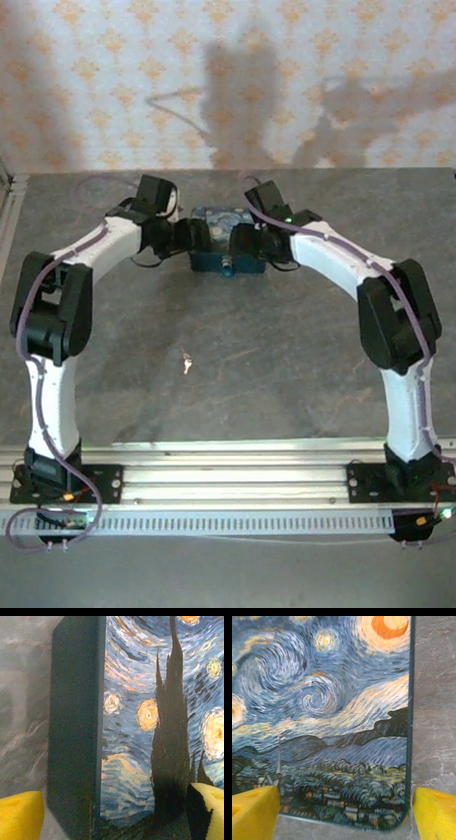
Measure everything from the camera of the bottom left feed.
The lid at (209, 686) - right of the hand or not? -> yes
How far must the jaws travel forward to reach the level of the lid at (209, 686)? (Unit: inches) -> 1
